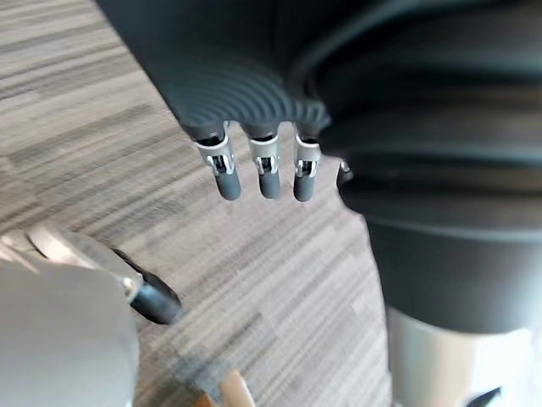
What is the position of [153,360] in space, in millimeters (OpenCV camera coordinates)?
(-255, 303, 523)

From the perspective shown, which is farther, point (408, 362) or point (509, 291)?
point (408, 362)

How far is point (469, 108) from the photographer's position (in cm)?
3.9

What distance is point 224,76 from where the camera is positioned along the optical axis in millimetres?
65

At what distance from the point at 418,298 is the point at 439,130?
0.047 metres

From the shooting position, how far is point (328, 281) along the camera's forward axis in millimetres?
732

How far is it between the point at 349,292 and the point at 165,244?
526 mm

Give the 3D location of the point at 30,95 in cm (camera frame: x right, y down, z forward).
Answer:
(-48.3, -22.6, 49.4)

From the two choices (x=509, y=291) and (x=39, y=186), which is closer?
(x=509, y=291)

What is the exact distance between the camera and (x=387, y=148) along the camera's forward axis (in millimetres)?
50

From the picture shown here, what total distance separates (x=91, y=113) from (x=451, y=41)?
676mm

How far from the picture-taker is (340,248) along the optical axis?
766 millimetres

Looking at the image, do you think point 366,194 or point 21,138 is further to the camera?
point 21,138

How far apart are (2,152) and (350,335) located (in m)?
0.892

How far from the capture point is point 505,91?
39 mm

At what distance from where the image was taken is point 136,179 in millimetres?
557

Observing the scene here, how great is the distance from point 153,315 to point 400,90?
58.6 centimetres

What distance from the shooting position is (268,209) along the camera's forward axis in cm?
67.9

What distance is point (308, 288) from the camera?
0.699 m

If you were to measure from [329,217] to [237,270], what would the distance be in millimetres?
315

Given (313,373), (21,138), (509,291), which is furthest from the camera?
(313,373)

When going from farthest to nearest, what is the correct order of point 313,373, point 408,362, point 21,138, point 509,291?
point 313,373
point 21,138
point 408,362
point 509,291

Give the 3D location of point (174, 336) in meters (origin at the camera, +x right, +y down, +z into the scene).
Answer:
(-0.221, 0.264, 0.547)
